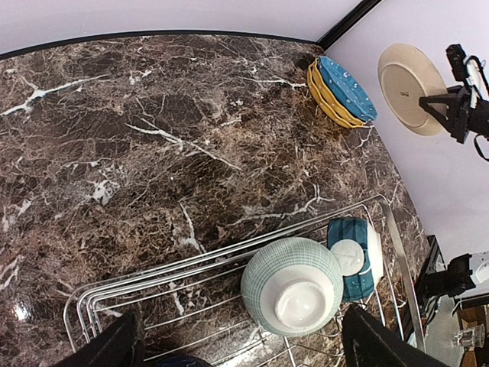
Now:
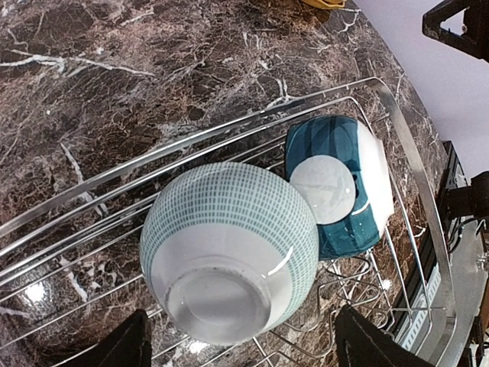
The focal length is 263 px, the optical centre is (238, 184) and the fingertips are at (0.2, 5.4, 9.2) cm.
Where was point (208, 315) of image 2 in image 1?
[296, 309]
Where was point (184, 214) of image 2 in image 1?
[288, 259]
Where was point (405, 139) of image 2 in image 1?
[393, 233]
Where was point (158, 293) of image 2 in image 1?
[267, 299]
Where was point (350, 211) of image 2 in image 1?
[360, 270]
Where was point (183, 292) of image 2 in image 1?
[289, 295]
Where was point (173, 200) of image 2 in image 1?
[280, 252]
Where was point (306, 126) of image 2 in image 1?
[339, 222]
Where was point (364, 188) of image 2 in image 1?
[368, 258]
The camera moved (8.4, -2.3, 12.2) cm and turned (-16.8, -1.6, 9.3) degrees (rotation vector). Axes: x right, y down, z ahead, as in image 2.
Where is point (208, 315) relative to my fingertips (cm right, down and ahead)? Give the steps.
Match in image 1: (296, 309)
Lens distortion: too large to triangulate
Estimated depth ≈ 10.8 cm
Right of the camera ≈ -1.3 cm
Down from the camera ≈ 5.9 cm
Offset = (right, down, depth) − fingertips = (-1.3, 5.9, 10.8) − (0.2, 5.4, 9.2) = (-1.5, 0.5, 1.6) cm
Is that point where the fingertips would close? maybe
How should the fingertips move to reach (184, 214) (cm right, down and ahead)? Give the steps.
Match in image 1: (288, 259)
Lens distortion: small
Without the rotation = (288, 259) rotated by (16.8, 1.6, -9.3) degrees = (299, 171)
Parallax in x = 299 − 184 = 115 px
Pixels from centre = 299 − 238 = 61 px
Depth = (focal length × move right − pixels from centre × move ahead) ÷ parallax = (263 × 8.4 − 61 × 12.2) ÷ 115 = (2209.2 − 744.2) ÷ 115 = 1465 ÷ 115 = 12.7 cm
Right of the camera = (x − centre x) × depth ÷ focal length = (184 − 238) × 12.7 ÷ 263 = -2.6 cm
Down from the camera = (y − centre y) × depth ÷ focal length = (214 − 184) × 12.7 ÷ 263 = 1.4 cm
Offset = (right, down, depth) − fingertips = (-2.6, 1.4, 12.7) − (0.2, 5.4, 9.2) = (-2.8, -4.0, 3.5) cm
Is that point where the fingertips would close? no
